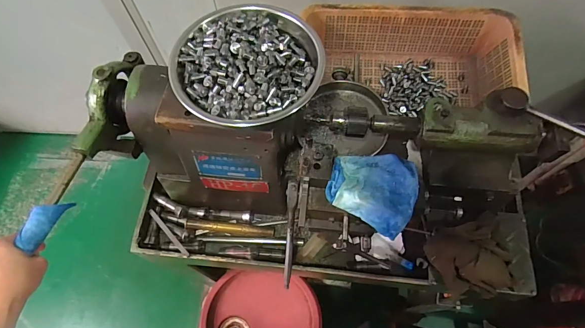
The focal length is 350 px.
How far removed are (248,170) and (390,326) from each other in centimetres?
89.1

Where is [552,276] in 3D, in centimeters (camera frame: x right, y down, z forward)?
(81.0, 35.0, 108.4)

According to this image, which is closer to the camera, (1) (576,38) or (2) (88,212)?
(1) (576,38)

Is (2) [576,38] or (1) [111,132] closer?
(1) [111,132]

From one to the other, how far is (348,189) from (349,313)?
87.3 cm

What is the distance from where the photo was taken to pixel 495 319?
115.6 centimetres

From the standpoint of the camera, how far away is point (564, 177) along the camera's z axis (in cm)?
83.9

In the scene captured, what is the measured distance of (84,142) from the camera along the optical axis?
1.515ft

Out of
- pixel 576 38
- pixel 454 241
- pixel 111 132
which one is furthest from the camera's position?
pixel 576 38

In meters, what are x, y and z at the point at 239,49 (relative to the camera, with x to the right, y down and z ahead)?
(-0.058, -0.125, 0.385)

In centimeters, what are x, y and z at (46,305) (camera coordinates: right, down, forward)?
(-88.1, 50.8, 121.8)

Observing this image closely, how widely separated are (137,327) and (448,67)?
125.7 centimetres

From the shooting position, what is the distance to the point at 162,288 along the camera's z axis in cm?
125.7

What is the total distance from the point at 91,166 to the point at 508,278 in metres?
1.461

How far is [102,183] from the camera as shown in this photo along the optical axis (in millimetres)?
1434

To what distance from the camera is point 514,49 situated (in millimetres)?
661

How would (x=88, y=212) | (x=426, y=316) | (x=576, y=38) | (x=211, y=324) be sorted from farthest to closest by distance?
(x=88, y=212), (x=426, y=316), (x=576, y=38), (x=211, y=324)

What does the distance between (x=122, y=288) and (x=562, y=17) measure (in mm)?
1634

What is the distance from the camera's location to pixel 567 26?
0.969 m

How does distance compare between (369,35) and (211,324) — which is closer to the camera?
(369,35)

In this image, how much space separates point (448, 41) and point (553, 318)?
846 mm

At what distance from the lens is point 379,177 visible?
0.461 m

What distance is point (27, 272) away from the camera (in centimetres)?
37.6
